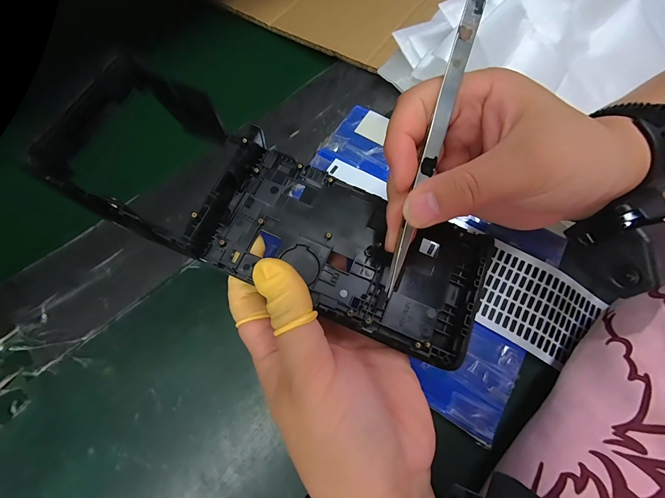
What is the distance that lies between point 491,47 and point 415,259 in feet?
0.533

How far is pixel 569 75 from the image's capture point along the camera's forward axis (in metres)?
0.242

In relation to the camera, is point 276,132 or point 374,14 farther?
point 374,14

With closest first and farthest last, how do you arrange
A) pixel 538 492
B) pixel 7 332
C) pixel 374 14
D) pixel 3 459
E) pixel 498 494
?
1. pixel 498 494
2. pixel 538 492
3. pixel 3 459
4. pixel 7 332
5. pixel 374 14

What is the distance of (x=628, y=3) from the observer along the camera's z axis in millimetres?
255

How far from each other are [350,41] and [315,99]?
8.2 centimetres

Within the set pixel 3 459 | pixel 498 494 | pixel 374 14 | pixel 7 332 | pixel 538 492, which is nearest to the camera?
pixel 498 494

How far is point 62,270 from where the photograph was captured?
0.230 m

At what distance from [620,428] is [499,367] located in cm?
6.8

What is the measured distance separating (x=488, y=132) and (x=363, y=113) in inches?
6.53

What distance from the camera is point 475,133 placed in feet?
0.463

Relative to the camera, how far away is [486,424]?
19.6cm

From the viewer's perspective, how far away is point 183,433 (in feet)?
0.641

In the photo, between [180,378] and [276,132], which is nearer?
[180,378]

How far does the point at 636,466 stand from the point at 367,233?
0.499 ft

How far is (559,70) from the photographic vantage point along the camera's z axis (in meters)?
0.239

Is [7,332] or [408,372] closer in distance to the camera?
[408,372]

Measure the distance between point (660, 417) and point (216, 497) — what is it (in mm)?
231

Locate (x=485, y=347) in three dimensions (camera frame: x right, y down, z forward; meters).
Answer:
(0.104, 0.067, 0.211)

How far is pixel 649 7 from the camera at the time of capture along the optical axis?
26.2 centimetres

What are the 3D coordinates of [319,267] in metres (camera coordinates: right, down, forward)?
(-0.007, 0.010, 0.164)

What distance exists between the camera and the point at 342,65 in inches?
12.33

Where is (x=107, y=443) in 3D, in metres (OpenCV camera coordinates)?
(-0.140, 0.121, 0.193)
